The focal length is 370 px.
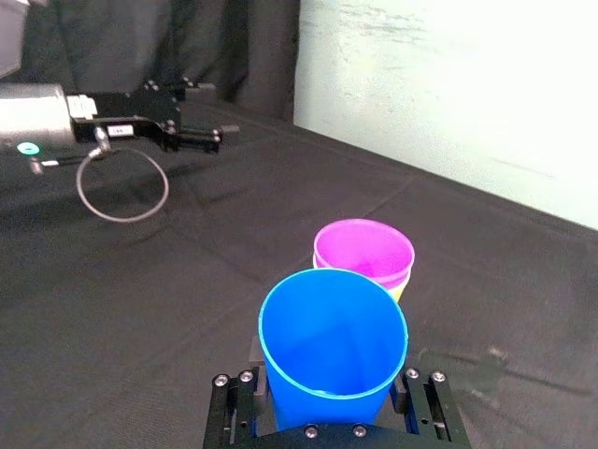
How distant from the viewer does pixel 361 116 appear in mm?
918

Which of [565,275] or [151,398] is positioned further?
[565,275]

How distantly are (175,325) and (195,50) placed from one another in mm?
697

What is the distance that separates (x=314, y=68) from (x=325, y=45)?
68 mm

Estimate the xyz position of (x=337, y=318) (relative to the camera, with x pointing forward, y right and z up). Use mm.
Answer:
(176, 17, -42)

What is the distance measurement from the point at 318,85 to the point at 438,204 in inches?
24.36

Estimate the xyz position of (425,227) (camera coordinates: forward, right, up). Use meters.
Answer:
(0.431, 0.144, 0.003)

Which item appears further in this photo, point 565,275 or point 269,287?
point 565,275

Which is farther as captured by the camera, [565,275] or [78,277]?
[565,275]

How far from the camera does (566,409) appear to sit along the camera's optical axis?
0.250m

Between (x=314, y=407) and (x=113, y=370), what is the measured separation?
191mm

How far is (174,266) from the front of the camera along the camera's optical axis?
0.354 metres

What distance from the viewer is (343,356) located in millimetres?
184

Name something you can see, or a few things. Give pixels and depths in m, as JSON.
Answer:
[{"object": "purple cup", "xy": [364, 253], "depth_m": 0.271}, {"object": "blue cup", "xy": [332, 327], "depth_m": 0.179}]

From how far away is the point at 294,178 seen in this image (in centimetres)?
52.0

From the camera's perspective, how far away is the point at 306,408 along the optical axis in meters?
0.134

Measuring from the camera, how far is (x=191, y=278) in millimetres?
342

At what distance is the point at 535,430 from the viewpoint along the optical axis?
0.777ft
